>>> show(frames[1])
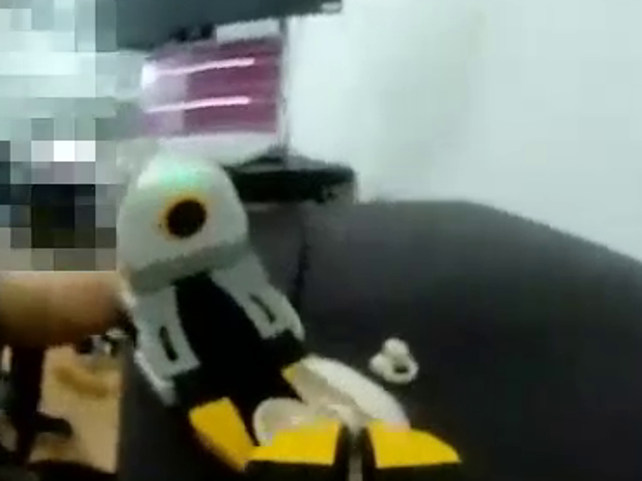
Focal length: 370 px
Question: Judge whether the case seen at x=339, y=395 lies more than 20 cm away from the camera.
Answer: no

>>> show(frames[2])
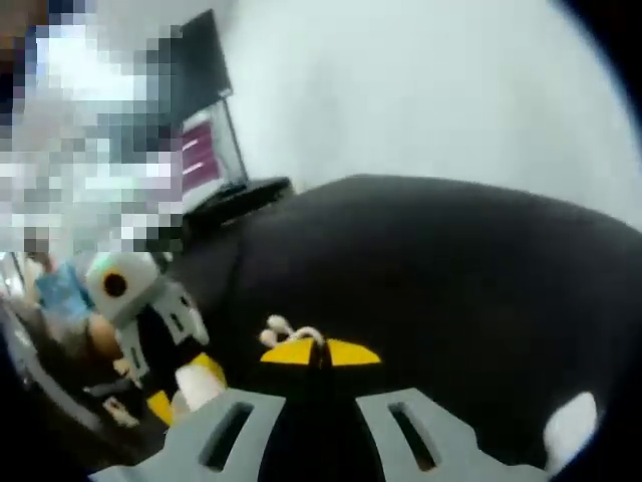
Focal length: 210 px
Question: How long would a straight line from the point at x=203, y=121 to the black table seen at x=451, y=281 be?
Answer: 77.1 cm

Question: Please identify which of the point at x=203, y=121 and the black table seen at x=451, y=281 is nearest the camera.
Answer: the black table seen at x=451, y=281

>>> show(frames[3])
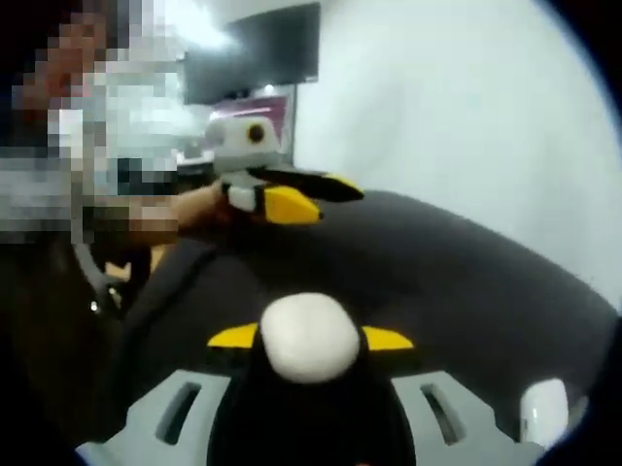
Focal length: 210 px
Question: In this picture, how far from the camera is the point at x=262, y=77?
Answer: 56.5 cm

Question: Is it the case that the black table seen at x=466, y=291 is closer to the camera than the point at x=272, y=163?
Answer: yes

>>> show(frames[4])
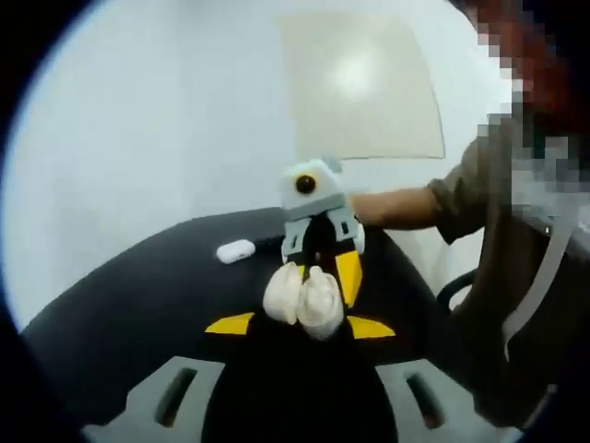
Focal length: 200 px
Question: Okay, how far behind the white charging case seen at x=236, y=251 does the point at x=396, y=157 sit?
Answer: 32.7 cm

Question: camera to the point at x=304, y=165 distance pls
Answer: 21.3 cm

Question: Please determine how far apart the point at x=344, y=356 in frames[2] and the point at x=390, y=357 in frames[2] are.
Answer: 6.3 cm

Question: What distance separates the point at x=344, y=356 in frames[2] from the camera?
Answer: 8.6 cm

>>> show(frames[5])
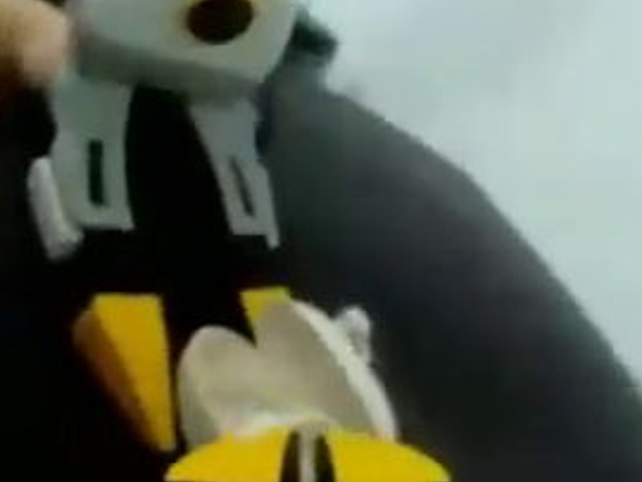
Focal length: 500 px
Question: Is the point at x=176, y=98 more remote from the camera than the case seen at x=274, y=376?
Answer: yes

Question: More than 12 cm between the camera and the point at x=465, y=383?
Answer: yes

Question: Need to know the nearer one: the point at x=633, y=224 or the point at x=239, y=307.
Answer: the point at x=239, y=307

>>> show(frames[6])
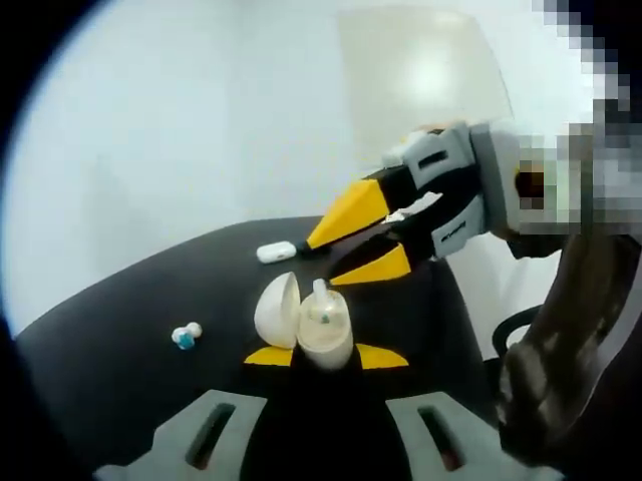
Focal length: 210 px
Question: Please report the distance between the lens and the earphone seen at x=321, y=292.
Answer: 11.1 cm

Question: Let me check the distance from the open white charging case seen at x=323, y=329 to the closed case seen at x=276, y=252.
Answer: 22.2 cm

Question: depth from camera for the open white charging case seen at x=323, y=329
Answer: 9.3 cm

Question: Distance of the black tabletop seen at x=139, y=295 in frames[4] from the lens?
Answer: 19.0 cm

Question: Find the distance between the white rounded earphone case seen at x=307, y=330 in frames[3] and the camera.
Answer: 8.6 cm

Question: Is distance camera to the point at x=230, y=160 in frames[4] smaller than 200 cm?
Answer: yes

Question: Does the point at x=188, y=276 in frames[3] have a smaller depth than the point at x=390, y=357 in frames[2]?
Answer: no

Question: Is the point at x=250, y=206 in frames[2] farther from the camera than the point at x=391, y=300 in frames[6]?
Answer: yes

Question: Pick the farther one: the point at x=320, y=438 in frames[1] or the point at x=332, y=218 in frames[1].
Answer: the point at x=332, y=218 in frames[1]

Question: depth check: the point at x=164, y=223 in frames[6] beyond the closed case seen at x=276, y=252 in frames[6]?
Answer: yes

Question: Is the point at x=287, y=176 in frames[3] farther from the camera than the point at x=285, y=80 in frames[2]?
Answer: no

